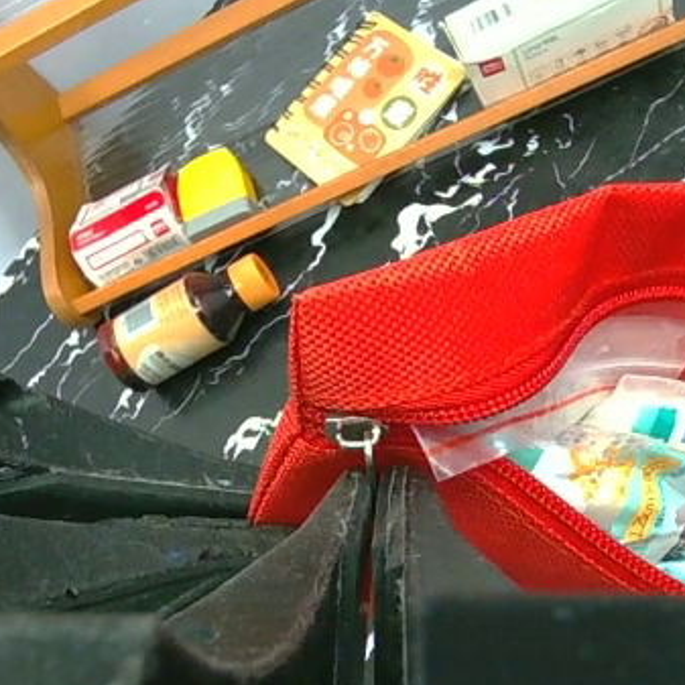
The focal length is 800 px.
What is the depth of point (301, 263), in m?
0.47
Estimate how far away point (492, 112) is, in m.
0.43
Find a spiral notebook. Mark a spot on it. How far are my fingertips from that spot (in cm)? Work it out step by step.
Where the fingertips would meet: pixel (378, 482), depth ≈ 14.9 cm
Spiral notebook: pixel (364, 94), depth ≈ 47.2 cm
Ahead = object depth - fingertip depth = 47.2 - 14.9 = 32.3 cm
Right of the fingertips ≈ -2.6 cm
Down from the fingertips ≈ -19.2 cm
Total distance = sqrt(ahead^2 + right^2 + down^2) = sqrt(32.3^2 + (-2.6)^2 + (-19.2)^2) = 37.7 cm
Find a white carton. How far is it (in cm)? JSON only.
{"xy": [559, 9], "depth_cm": 39.6}
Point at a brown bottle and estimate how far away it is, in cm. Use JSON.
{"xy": [183, 320], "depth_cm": 43.0}
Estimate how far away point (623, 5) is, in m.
0.40
